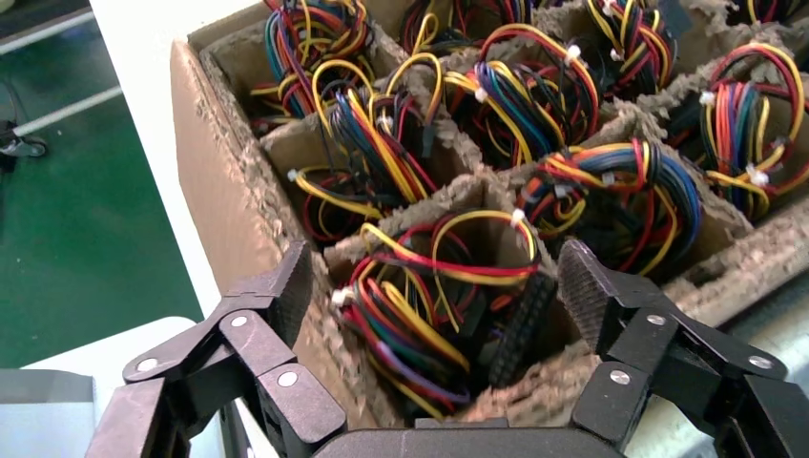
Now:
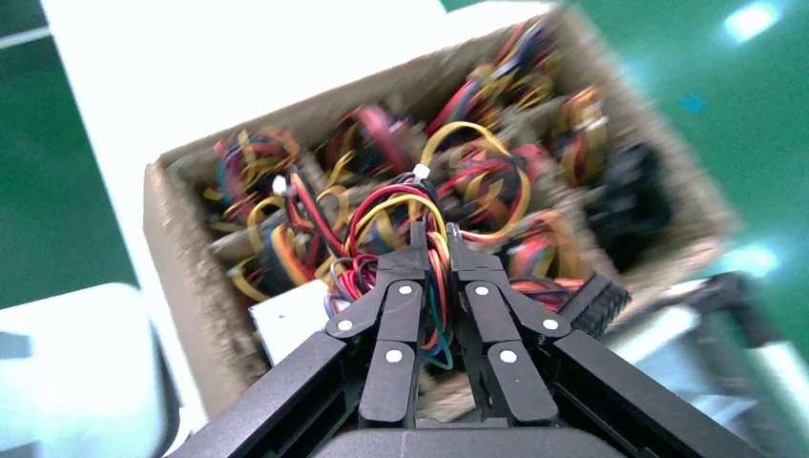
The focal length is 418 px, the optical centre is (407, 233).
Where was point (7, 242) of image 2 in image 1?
[79, 294]
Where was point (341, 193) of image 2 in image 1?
[431, 58]
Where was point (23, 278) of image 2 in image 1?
[93, 328]
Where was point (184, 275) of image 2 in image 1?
[224, 159]
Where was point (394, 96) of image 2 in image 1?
out of view
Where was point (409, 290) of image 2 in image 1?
moved
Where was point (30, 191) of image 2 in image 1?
[99, 242]
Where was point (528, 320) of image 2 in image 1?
on the gripper
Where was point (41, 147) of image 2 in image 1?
[109, 200]
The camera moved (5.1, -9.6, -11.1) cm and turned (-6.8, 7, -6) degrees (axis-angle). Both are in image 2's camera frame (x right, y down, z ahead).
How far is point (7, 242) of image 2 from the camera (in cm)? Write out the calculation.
In image 1: (79, 294)
Lens distortion: small
Corrected for the turn = (79, 294) rotated by (6.8, -7, 6) degrees = (-13, 207)
Disparity in y = 207 - 242 = -35 px
Pixels from centre = 207 - 233 = -26 px
Depth = (focal length · move down - pixels from centre · move ahead) / disparity = (418 · (-9.6) - (-26) · (-11.1)) / (-35) = (-4012.8 - 288.6) / (-35) = -4301.4 / (-35) = 122.9 cm
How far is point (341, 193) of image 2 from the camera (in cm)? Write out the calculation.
In image 1: (431, 58)
Lens distortion: small
Corrected for the turn = (431, 58) rotated by (6.8, -7, 6) degrees = (402, -2)
Disparity in y = -2 - 193 = -195 px
Pixels from centre = -2 - 233 = -235 px
Depth = (focal length · move down - pixels from centre · move ahead) / disparity = (418 · (-9.6) - (-235) · (-11.1)) / (-195) = (-4012.8 - 2608.5) / (-195) = -6621.3 / (-195) = 34.0 cm
